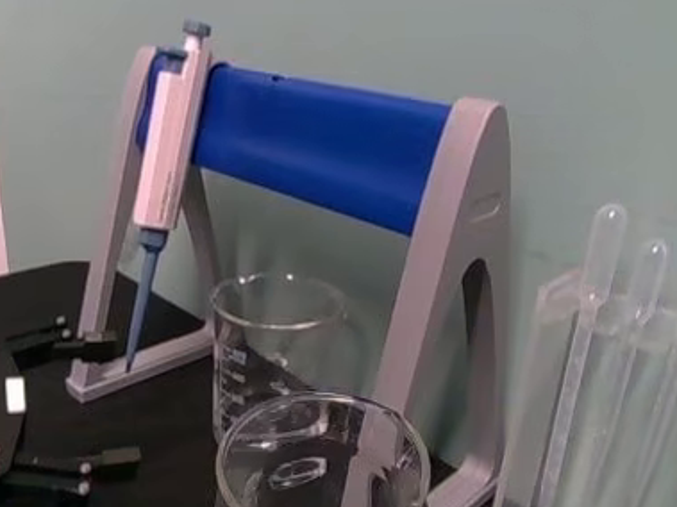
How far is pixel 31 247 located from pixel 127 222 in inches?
20.52

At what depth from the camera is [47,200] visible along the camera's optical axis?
897 millimetres

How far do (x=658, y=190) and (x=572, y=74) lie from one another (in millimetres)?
78

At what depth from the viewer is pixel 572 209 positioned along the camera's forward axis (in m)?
0.418

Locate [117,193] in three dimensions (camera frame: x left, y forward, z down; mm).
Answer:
(163, 509, -44)

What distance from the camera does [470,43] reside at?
438 mm

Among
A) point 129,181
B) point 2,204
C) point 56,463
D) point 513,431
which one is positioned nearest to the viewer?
point 56,463

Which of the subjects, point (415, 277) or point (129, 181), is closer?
point (415, 277)

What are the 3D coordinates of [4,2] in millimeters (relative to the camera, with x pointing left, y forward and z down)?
(415, 851, -312)

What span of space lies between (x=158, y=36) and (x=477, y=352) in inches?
16.74

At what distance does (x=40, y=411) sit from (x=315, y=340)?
234mm

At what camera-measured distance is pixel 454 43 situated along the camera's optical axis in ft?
1.462

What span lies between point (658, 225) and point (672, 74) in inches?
3.07

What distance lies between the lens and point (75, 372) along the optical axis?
550 mm

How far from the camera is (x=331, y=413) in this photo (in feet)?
0.543

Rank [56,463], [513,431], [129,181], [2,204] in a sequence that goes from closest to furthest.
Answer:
[56,463], [513,431], [129,181], [2,204]

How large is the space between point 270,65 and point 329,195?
205mm

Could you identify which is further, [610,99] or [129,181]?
[129,181]

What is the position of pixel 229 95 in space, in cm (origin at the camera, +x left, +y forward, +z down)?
(7.1, 45.5, -10.2)

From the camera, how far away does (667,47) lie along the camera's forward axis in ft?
1.196

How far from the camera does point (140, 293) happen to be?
0.481 metres

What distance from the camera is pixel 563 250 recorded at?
1.409 feet
